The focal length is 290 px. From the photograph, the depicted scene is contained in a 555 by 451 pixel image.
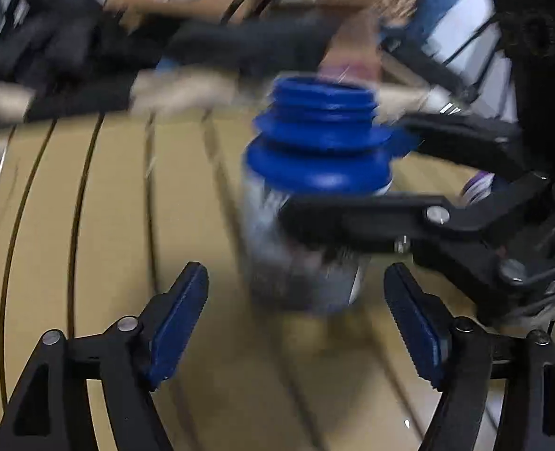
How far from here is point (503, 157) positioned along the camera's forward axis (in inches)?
4.14

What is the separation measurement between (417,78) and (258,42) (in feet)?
1.212

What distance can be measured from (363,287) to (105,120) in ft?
0.943

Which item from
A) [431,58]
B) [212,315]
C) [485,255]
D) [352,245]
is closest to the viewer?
[485,255]

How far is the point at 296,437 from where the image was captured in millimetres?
125

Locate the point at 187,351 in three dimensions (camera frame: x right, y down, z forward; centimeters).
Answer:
(-5.0, 7.1, 14.4)

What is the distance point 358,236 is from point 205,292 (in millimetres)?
67

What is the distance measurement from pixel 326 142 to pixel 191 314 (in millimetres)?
76

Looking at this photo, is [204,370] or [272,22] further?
[272,22]

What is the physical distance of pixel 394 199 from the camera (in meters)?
0.083

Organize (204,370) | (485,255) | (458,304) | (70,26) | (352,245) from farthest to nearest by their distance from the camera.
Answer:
1. (70,26)
2. (458,304)
3. (204,370)
4. (352,245)
5. (485,255)

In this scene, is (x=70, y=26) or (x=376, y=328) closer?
(x=376, y=328)

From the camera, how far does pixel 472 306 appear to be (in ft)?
0.650

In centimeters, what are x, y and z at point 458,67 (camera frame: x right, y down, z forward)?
(76.0, -64.7, 90.7)

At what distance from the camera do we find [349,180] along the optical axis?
93mm

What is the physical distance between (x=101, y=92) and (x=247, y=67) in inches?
6.80

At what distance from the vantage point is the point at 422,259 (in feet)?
0.257

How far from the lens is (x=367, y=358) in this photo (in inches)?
6.36

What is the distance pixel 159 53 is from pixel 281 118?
33.1cm

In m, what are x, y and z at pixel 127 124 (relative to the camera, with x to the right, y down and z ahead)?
(-0.152, -0.096, 0.250)

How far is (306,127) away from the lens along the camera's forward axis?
0.090 metres

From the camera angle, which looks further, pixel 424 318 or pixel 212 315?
pixel 212 315

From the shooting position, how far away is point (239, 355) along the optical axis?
5.90 inches
